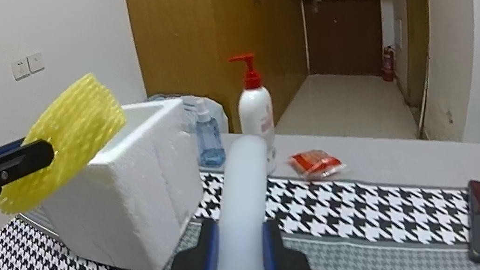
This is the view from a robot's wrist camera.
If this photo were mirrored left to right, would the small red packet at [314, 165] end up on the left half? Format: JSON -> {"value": "yes"}
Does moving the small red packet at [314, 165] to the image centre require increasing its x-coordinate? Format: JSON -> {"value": "no"}
